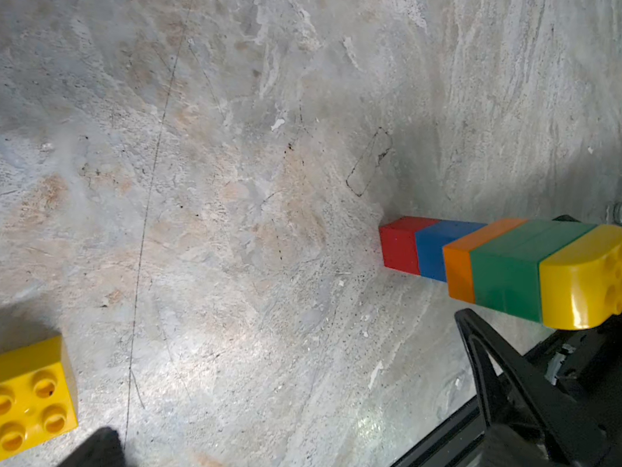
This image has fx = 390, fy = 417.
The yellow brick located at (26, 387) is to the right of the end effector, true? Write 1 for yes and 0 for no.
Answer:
0
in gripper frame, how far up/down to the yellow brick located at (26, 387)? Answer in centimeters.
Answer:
Move the gripper 5.2 cm down.
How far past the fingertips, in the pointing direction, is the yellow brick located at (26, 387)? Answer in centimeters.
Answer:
About 6.1 cm along the axis.
